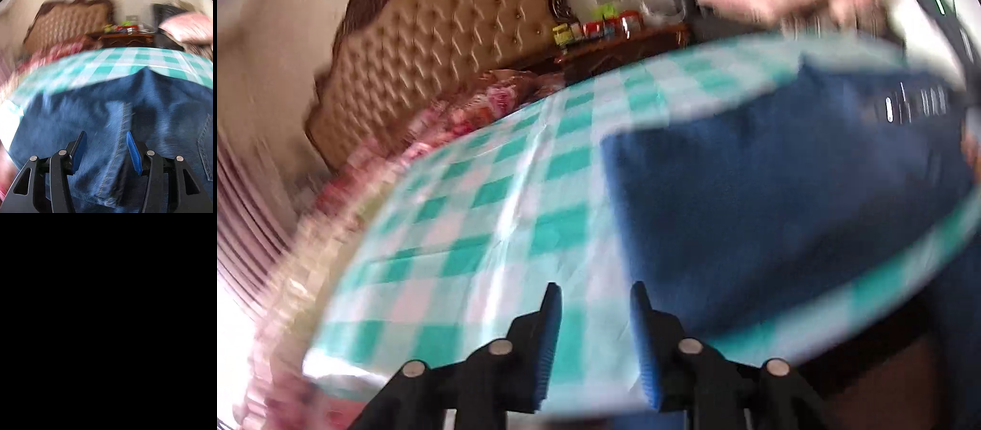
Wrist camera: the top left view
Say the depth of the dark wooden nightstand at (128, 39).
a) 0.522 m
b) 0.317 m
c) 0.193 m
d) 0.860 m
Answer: d) 0.860 m
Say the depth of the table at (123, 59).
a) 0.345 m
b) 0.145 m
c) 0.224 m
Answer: a) 0.345 m
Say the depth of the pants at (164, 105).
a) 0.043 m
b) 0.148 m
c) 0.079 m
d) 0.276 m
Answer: b) 0.148 m
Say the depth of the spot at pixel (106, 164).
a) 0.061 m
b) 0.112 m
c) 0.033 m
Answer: b) 0.112 m
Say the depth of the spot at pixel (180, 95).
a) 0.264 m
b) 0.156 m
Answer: b) 0.156 m
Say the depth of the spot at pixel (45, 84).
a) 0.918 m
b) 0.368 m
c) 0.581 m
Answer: b) 0.368 m
